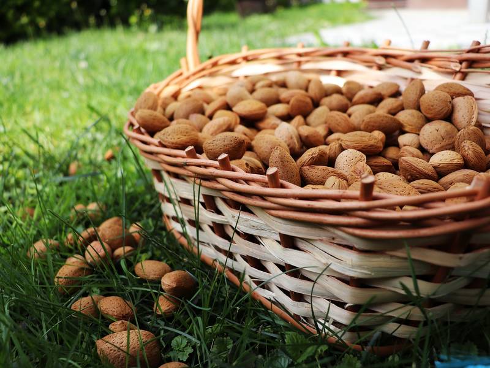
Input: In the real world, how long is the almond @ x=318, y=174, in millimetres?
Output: 32
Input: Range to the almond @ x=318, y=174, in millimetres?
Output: 525
